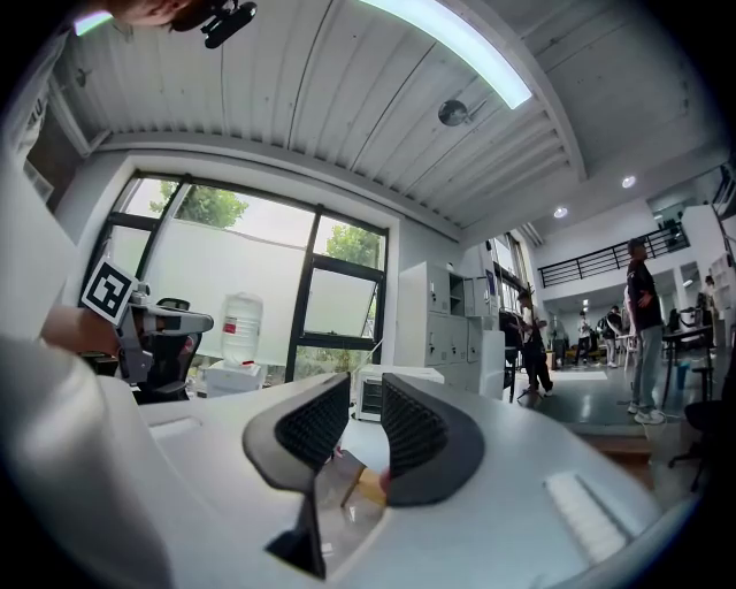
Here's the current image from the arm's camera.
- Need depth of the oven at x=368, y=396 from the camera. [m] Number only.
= 0.81
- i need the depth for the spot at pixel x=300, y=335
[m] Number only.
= 1.54
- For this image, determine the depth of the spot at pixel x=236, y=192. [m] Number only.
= 1.54
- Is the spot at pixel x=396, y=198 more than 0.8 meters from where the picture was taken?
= Yes.
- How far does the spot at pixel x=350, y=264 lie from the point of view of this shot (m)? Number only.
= 1.93
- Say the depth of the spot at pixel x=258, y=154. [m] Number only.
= 1.27
